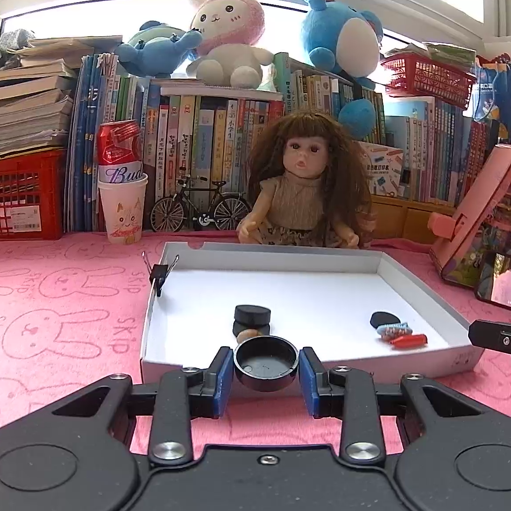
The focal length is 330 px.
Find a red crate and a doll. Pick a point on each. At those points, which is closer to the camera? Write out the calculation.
Red crate: pixel (416, 75), depth ≈ 55.4 cm
Doll: pixel (308, 185), depth ≈ 48.0 cm
Compare the depths: 48.0 < 55.4
Closer: doll
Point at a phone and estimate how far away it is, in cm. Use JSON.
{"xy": [509, 283], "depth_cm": 41.5}
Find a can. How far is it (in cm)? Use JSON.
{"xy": [116, 139], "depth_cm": 39.1}
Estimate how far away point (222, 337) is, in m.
0.286
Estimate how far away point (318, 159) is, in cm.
45.2
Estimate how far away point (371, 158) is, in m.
0.567
